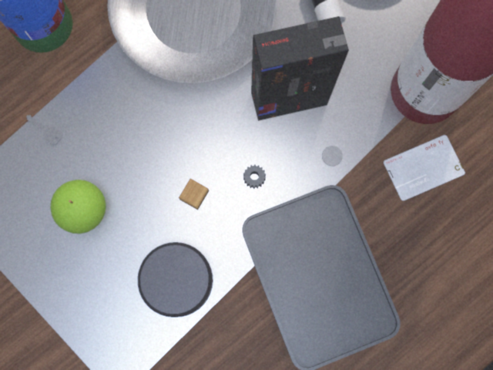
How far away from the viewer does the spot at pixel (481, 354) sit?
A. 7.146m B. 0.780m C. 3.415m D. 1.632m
B.
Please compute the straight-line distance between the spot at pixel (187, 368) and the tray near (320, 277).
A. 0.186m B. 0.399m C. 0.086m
A.
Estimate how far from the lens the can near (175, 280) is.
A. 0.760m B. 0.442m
A.
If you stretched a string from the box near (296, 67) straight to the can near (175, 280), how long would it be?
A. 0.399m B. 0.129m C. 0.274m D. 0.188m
C.
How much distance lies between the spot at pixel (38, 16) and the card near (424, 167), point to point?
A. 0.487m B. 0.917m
A.
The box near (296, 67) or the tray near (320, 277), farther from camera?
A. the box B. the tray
B.
